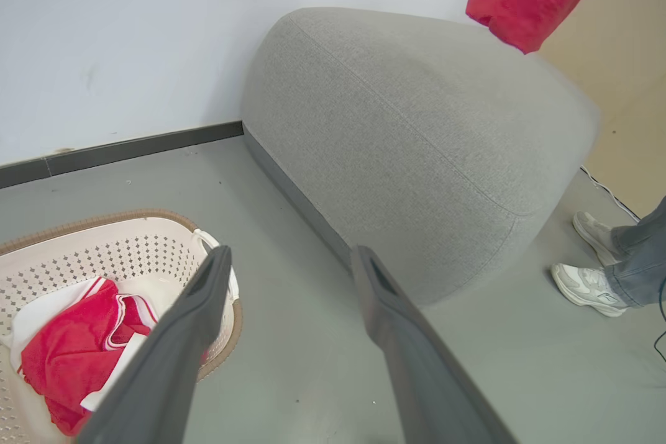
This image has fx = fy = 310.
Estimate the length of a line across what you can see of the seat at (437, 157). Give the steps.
Actual size ~ 55.1 cm
Edges: (255, 54), (547, 220)
Apparent size = sqrt((547 - 255)**2 + (220 - 54)**2) = 336 px
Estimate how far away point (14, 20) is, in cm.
36.0
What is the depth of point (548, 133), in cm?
52.4
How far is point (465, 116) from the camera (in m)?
0.420
